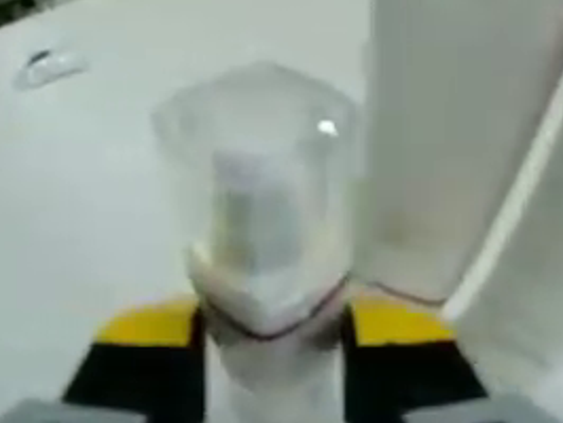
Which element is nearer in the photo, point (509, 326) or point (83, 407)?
point (83, 407)

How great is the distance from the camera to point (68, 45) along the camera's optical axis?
0.339 m

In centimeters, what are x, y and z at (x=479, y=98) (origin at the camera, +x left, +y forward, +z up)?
(-4.4, 8.9, 2.3)

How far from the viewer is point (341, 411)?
149 mm

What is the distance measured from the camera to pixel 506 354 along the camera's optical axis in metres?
0.112

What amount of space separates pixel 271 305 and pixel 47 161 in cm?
20.9

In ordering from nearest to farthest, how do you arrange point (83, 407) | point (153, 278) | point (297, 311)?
point (83, 407)
point (297, 311)
point (153, 278)

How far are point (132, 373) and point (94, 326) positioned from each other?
10.0cm

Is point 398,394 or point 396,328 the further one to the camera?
point 396,328

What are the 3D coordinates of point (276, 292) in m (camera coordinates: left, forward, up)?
(0.001, 0.087, -0.016)

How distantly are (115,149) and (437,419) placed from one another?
229mm

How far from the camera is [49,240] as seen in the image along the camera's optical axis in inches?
7.85

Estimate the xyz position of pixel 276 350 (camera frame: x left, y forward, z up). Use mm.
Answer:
(1, 99, -32)

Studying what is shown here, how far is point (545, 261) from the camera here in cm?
8.9

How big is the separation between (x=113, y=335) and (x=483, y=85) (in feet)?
0.328

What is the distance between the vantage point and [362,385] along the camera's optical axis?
0.082 m

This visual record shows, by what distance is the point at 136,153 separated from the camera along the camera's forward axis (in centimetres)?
24.4

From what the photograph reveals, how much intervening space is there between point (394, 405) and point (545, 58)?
0.074 m

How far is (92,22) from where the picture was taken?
37.2 centimetres

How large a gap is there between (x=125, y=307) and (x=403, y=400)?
0.442ft

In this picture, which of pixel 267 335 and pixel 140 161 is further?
pixel 140 161

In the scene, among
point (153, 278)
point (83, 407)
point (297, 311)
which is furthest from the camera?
point (153, 278)

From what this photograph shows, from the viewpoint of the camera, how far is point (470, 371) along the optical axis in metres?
0.081
